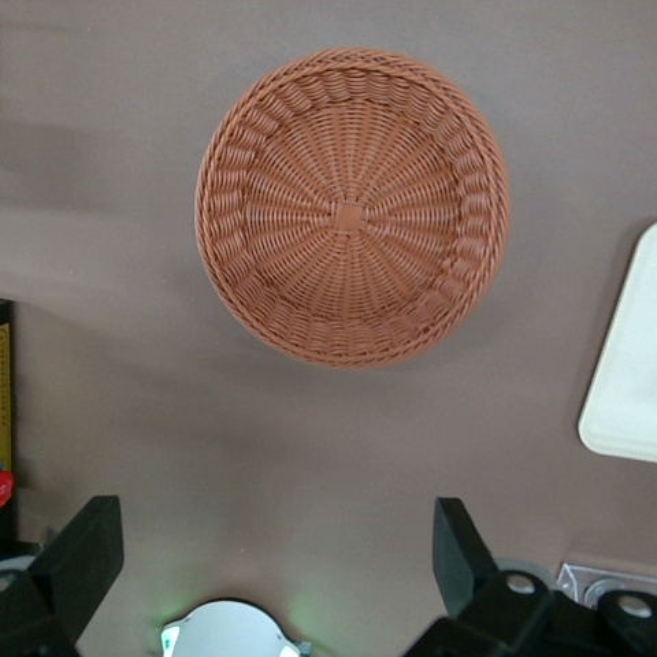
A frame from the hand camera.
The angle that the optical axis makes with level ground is 73°.
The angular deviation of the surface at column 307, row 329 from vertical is 39°.
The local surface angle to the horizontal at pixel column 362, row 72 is 56°.
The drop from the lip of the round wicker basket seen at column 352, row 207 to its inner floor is 4.5 centimetres.
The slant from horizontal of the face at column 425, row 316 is 52°.
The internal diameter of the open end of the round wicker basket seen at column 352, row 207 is 27.6 centimetres.
